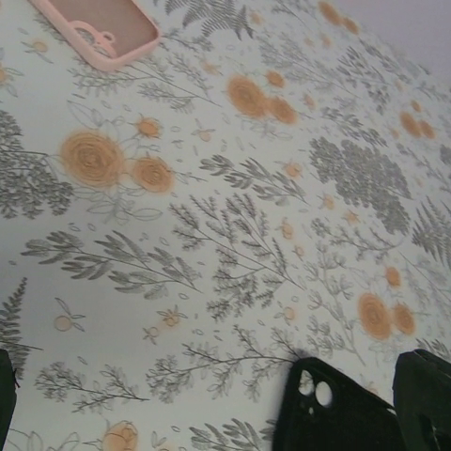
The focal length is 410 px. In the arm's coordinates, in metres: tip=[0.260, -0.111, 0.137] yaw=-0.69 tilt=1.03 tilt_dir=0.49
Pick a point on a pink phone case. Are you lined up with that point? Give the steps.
Pink phone case: pixel (105, 27)
Where the gripper would land, going straight down: (62, 405)
Error right in the picture ≈ -0.008 m, after correcting for the viewing angle (in raw pixels, the point is right of the landing spot)
Error up in the picture ≈ 0.259 m
Picture right, in the arm's axes = (cos(yaw), sin(yaw)) = (cos(-0.69), sin(-0.69)) = (0.771, -0.637)
Picture up, in the arm's axes = (-sin(yaw), cos(yaw)) = (0.637, 0.771)
Move = error right · picture right + error up · picture up = -0.008 · (0.771, -0.637) + 0.259 · (0.637, 0.771) = (0.159, 0.205) m
New position = tip + move = (0.260, -0.111) + (0.159, 0.205) = (0.419, 0.094) m
Distance to move = √(0.159² + 0.205²) = 0.259 m
Lined up (within 0.02 m)? 0.259 ≥ 0.02, so no
